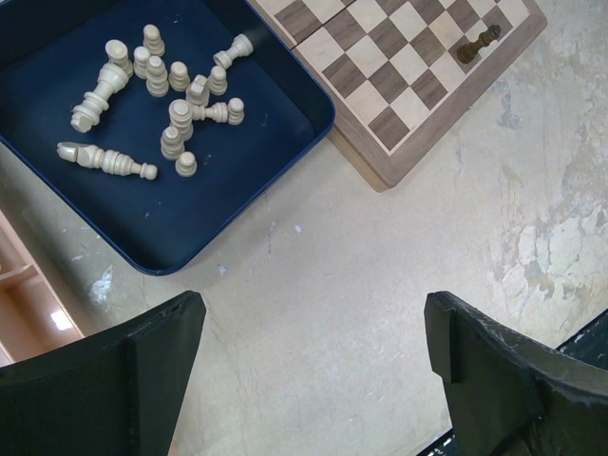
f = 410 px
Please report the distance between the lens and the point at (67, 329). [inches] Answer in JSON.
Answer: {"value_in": 11.2}
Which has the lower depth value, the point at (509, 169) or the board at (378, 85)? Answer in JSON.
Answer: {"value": "board at (378, 85)"}
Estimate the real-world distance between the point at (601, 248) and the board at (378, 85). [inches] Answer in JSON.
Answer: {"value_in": 13.2}
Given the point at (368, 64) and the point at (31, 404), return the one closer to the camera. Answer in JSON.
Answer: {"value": "point at (31, 404)"}
